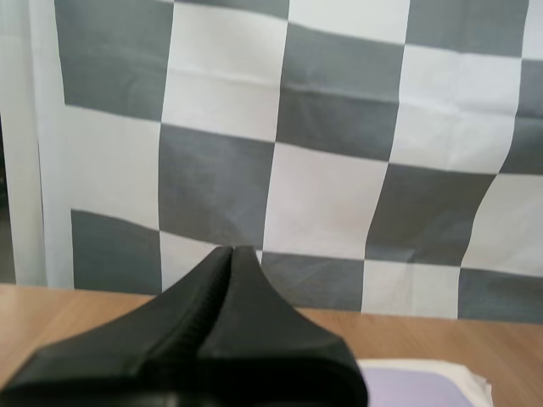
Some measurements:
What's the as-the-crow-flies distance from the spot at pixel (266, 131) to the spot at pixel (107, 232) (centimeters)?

Straight line: 28.3 cm.

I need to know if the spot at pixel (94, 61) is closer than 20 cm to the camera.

no

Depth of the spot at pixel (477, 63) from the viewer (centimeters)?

Approximately 42.1 cm.

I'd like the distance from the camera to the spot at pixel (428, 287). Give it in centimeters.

The camera is 49.2 cm from the spot at pixel (428, 287).

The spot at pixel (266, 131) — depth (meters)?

The depth is 0.443 m.

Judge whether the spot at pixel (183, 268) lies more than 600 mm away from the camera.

no

